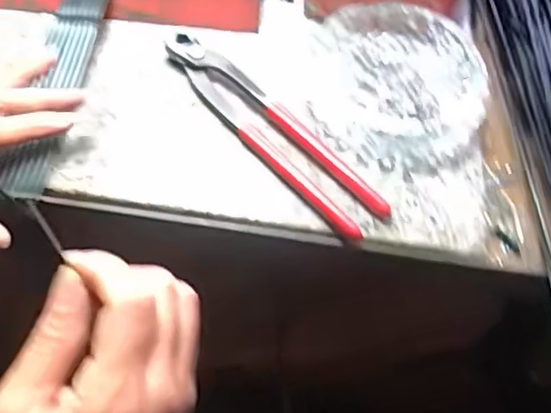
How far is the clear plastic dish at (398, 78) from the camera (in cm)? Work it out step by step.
Edge pixels: (310, 89), (488, 89)
Actual span parallel to the image plane ~ 12.3 cm
Apparent span = 488 - 310 = 178 px
Focal length ~ 590 px
Distance = focal length * actual span / apparent span = 590 * 12.3 / 178 = 40.8 cm
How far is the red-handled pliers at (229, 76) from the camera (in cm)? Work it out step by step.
Edge pixels: (165, 45), (362, 234)
Actual span parallel to the image plane ~ 18.3 cm
Apparent span = sqrt((362 - 165)**2 + (234 - 45)**2) = 273 px
Distance = focal length * actual span / apparent span = 590 * 18.3 / 273 = 39.5 cm
